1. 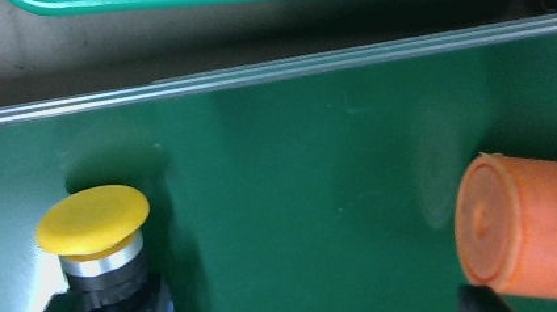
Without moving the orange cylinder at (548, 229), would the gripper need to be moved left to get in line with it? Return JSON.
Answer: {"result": false}
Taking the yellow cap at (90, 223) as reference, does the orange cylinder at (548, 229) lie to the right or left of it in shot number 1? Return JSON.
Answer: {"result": "right"}
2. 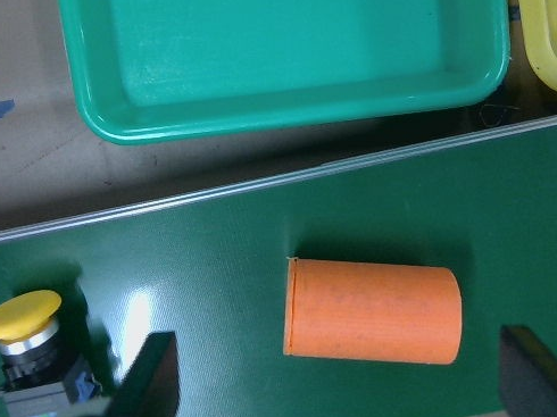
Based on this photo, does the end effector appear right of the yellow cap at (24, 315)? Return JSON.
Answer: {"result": true}
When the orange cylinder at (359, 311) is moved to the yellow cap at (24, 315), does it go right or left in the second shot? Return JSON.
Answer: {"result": "left"}
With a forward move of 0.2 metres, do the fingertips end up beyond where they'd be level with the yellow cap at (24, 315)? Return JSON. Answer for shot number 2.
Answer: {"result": true}
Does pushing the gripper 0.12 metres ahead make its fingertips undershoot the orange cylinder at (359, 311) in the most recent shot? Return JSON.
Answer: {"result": false}
